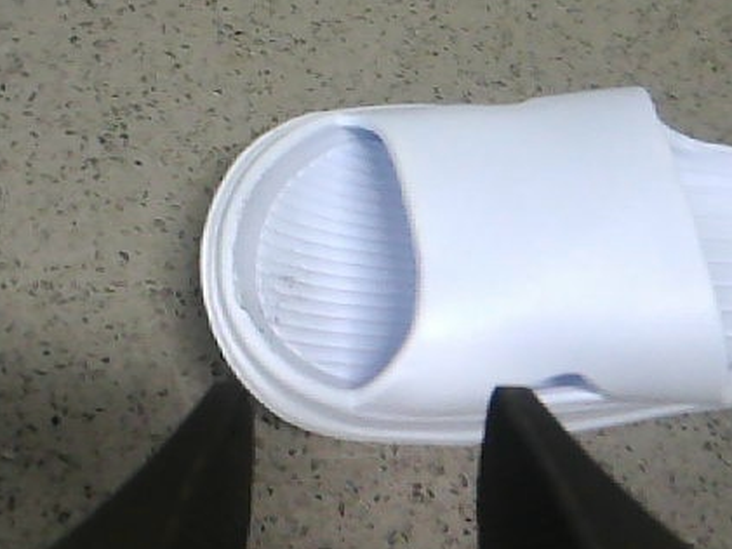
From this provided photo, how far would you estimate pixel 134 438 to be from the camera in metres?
0.214

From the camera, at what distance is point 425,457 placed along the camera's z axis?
0.237 metres

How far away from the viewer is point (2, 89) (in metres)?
0.235

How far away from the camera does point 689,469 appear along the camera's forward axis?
263mm

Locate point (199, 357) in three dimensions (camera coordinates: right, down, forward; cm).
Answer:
(-4.3, 2.1, 22.6)

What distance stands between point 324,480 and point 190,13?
146mm

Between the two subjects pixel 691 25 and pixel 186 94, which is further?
pixel 691 25

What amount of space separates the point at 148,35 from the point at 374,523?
15.5 centimetres

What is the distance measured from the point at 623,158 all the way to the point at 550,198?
2.5cm

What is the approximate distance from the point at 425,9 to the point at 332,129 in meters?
0.087

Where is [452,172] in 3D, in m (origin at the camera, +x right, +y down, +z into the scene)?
(0.022, -0.026, 0.218)

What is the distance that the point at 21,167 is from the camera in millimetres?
229

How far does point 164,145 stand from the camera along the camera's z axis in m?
0.244

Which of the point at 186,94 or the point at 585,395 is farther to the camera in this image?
the point at 186,94

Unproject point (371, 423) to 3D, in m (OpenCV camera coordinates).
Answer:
(0.001, 0.036, 0.214)

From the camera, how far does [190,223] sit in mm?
238

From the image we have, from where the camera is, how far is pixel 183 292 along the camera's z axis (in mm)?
231

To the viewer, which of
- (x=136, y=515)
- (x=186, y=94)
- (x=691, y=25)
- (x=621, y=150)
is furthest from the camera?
(x=691, y=25)

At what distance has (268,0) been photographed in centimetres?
27.5

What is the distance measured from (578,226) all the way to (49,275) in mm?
135

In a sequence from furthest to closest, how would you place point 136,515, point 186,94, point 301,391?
point 186,94, point 301,391, point 136,515

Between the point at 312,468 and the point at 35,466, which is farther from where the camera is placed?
the point at 312,468

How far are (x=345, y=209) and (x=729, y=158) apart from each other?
0.447 feet
